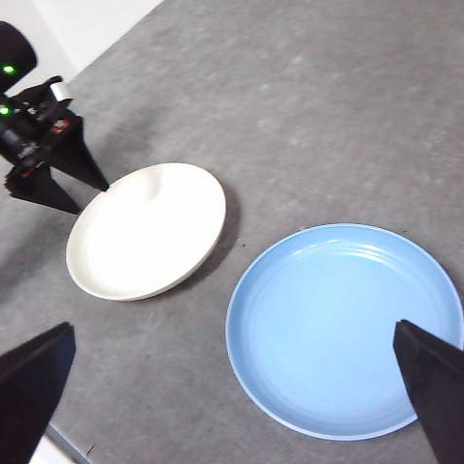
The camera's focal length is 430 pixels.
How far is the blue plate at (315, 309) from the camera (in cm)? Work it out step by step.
Real span: about 19.7 cm
Opposite edges: (280, 421), (402, 236)
Apparent span = sqrt((402 - 280)^2 + (421 - 236)^2) = 222 px
Depth = focal length * real span / apparent span = 430 * 19.7 / 222 = 38.2 cm
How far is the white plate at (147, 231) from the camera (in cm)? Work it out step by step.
Real span: about 19.8 cm
Opposite edges: (75, 280), (219, 183)
Apparent span = sqrt((219 - 75)^2 + (280 - 183)^2) = 174 px
Depth = focal length * real span / apparent span = 430 * 19.8 / 174 = 48.9 cm
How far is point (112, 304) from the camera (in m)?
0.489
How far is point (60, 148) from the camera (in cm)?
47.9
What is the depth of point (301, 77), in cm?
64.0
